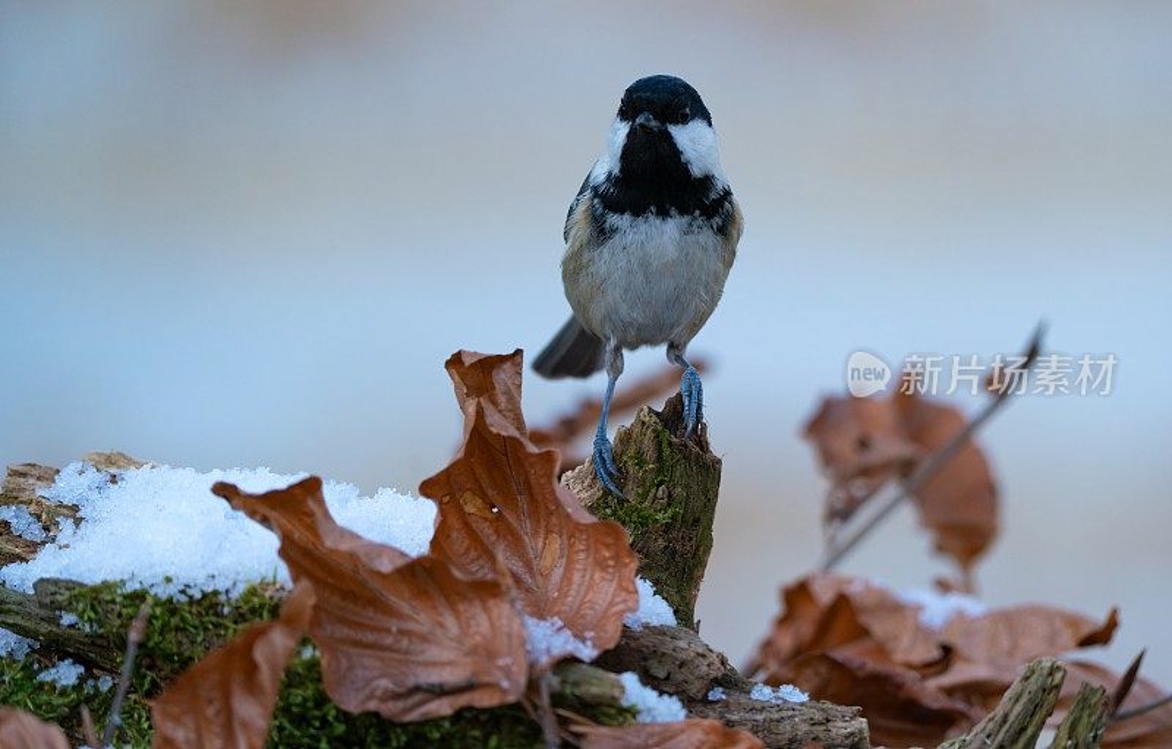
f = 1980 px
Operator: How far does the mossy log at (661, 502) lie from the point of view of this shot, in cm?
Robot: 43.3 cm
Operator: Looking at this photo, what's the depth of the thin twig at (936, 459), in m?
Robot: 0.513 m
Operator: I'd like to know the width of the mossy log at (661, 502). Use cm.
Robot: 2.9 cm
